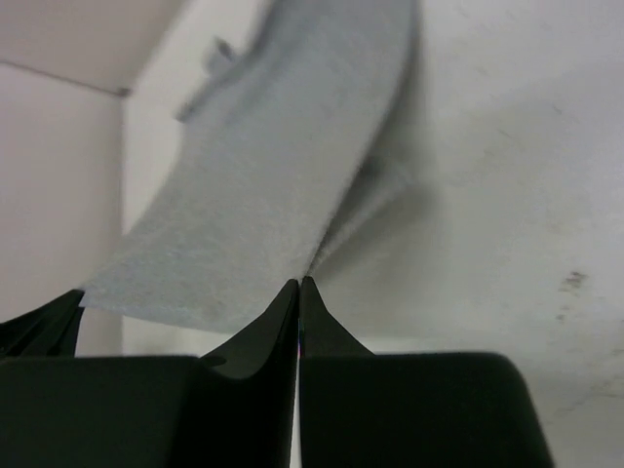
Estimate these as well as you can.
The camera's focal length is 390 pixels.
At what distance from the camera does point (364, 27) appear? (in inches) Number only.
9.8

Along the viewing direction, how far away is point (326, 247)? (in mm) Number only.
268

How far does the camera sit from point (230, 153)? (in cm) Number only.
36.0

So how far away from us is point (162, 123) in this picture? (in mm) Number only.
518

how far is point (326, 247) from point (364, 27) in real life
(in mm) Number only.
147

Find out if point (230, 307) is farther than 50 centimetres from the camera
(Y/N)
N

